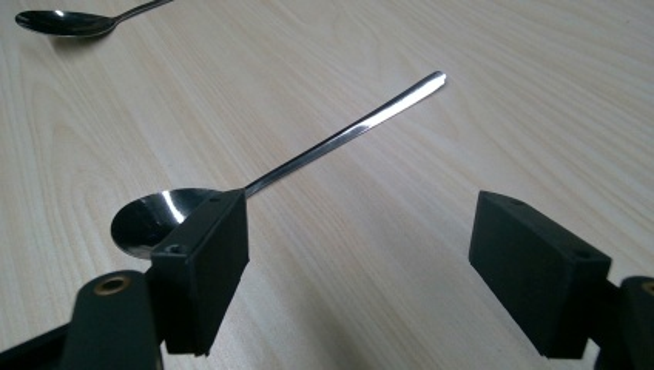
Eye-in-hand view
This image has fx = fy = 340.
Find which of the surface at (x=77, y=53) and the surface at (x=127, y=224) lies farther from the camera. surface at (x=77, y=53)
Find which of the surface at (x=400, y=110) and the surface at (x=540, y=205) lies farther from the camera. surface at (x=400, y=110)
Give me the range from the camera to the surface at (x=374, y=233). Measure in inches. 6.0
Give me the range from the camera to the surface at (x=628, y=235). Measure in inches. 5.8
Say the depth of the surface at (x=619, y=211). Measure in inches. 6.0
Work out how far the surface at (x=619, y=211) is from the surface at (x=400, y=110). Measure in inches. 4.4
